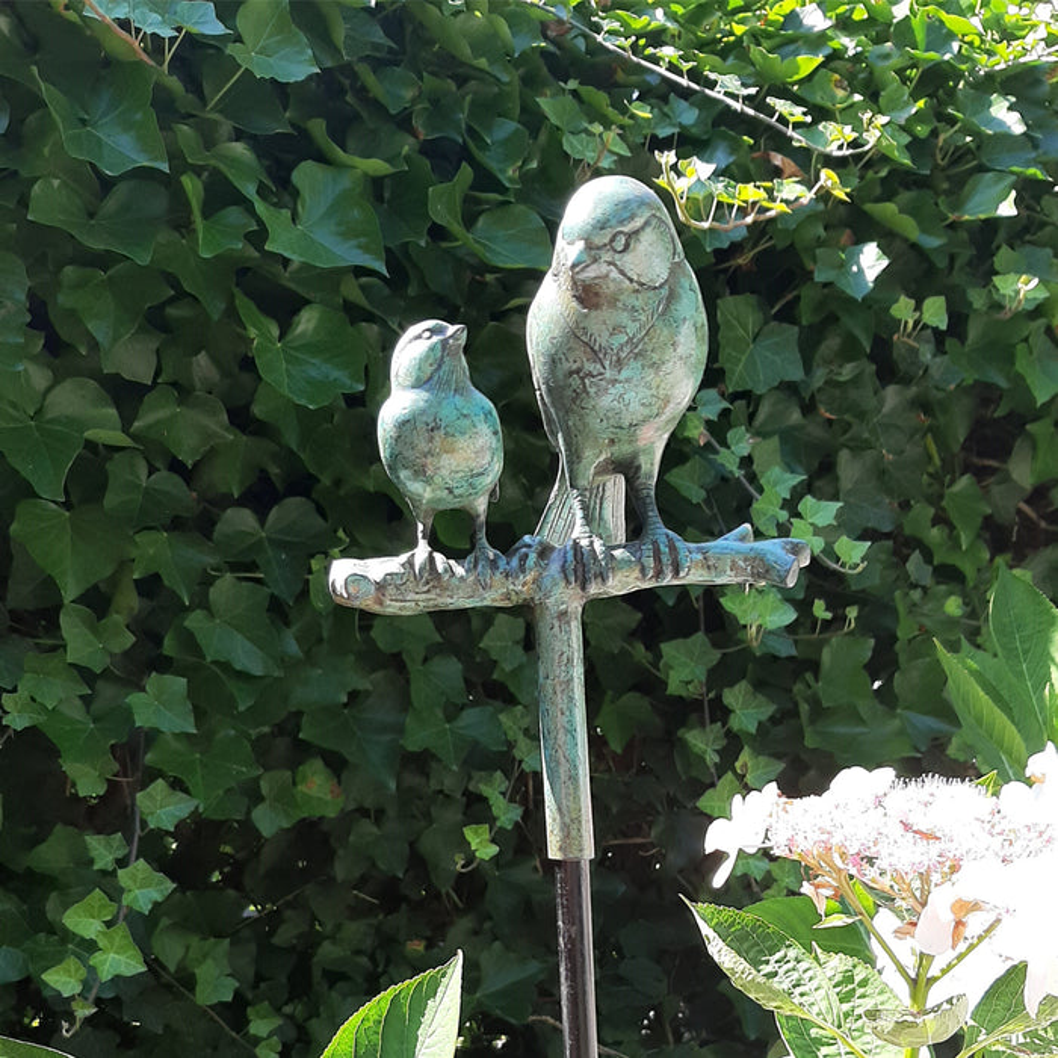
> the depth at the twig at (555, 570) (mm)? Number only.
722
> Confirm or deny: the metal rod at (570, 810) is wider than 34 mm. Write 1 for yes and 0 for no.
0
> The twig at (555, 570) — real length (mm)? Number only.
199
> Can you see whether the ivy leaf at (111, 216) or the bird sculpture at (614, 368) is farther from the camera?
ivy leaf
